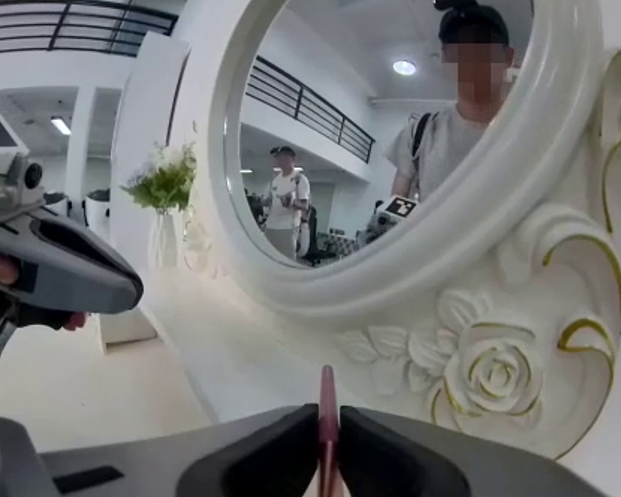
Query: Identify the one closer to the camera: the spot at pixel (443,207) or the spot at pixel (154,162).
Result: the spot at pixel (443,207)
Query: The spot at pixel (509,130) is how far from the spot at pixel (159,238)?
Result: 62.7 cm
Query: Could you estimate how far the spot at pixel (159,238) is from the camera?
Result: 50.6 cm
